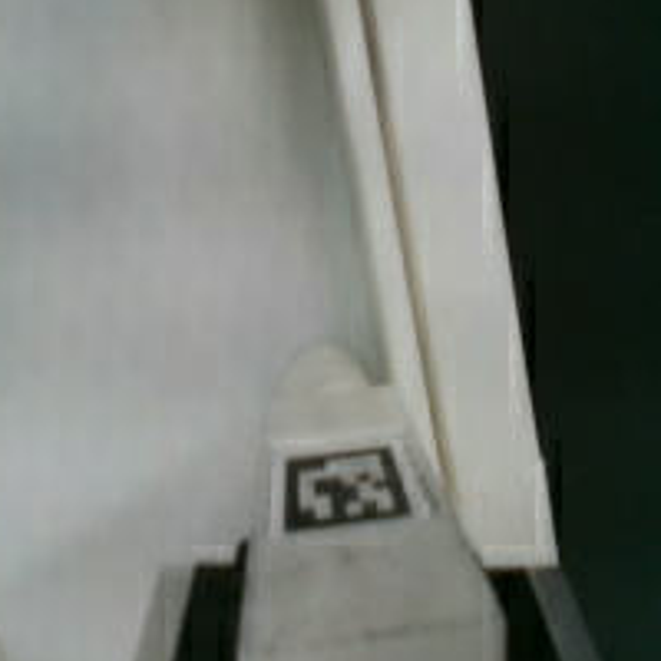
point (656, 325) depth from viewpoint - 0.16 meters
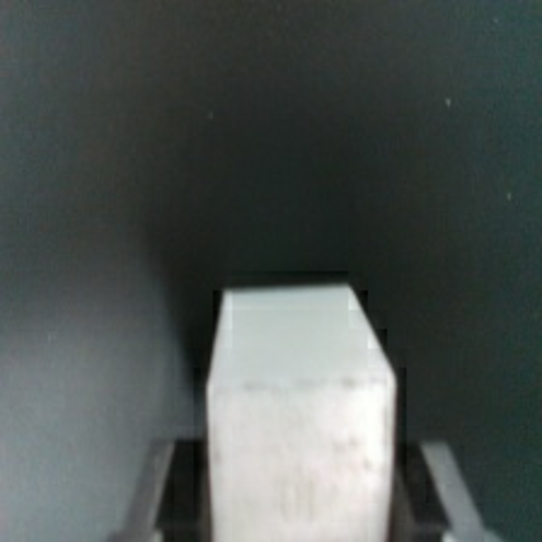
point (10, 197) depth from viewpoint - 0.08 meters
